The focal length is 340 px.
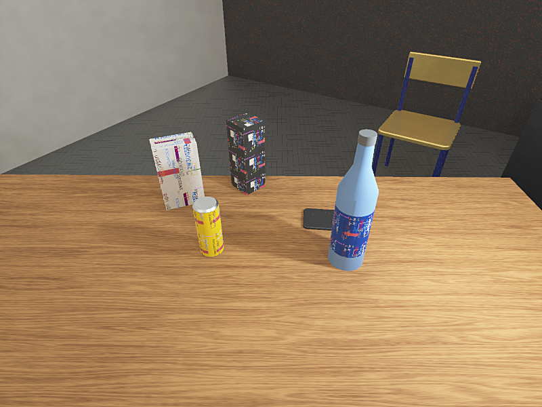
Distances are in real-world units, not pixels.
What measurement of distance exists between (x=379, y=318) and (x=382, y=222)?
284mm

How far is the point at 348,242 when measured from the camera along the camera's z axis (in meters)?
0.685

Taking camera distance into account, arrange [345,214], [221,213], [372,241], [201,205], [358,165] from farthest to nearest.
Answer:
[221,213] > [372,241] > [201,205] > [345,214] > [358,165]

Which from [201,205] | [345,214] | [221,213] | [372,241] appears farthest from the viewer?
[221,213]

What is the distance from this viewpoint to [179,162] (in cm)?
83.5

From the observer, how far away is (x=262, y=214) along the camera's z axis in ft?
2.901

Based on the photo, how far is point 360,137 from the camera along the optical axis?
578mm

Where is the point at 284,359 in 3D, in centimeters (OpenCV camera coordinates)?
(2.2, 26.2, 58.1)

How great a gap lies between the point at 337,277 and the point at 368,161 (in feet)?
0.855

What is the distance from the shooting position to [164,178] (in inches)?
33.21

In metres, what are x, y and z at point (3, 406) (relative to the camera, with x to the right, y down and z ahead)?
(-0.406, 0.308, 0.524)

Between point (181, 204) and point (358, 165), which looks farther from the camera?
point (181, 204)

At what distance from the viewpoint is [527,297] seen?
679mm

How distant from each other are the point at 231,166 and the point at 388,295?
51.7 centimetres

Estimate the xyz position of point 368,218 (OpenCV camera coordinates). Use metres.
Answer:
(0.184, 0.028, 0.652)

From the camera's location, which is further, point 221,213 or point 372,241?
point 221,213

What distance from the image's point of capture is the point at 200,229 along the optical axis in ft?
2.352

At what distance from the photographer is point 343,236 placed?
681 mm

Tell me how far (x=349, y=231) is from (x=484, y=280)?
12.22 inches

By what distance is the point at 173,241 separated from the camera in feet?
2.652

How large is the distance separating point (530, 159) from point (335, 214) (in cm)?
128.6

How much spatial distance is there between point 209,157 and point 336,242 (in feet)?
7.519

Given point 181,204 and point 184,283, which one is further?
point 181,204
